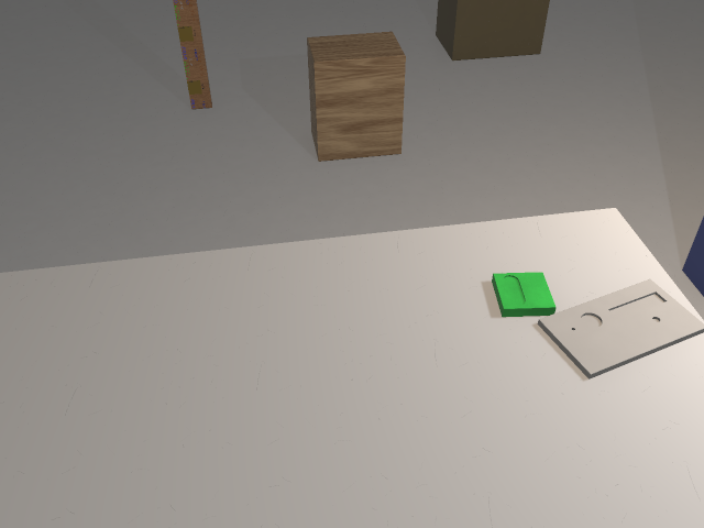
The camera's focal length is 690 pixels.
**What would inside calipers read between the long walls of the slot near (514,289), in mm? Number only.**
25

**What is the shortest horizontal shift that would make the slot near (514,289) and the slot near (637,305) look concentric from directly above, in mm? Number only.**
187

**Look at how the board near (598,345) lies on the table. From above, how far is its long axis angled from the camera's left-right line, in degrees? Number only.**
25

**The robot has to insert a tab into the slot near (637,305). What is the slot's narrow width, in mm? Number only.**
24

